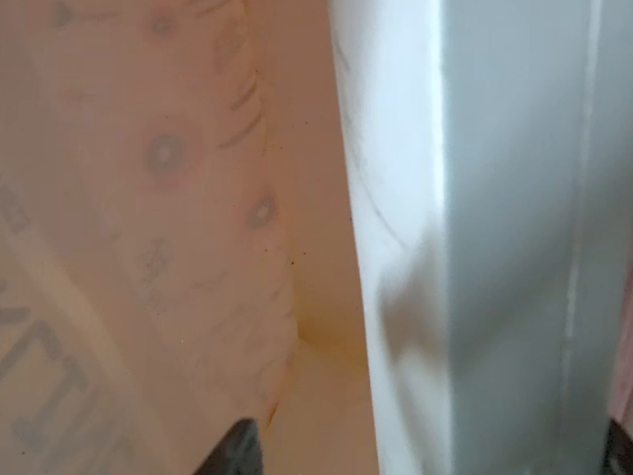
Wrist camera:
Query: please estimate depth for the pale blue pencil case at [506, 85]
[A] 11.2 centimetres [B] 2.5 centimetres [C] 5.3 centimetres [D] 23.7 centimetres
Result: C
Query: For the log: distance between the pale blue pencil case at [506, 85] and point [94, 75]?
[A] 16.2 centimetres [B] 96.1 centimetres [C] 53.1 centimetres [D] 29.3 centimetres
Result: A
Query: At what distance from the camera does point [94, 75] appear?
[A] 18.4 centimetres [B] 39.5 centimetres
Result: A
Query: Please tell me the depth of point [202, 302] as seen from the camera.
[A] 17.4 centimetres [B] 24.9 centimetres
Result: B
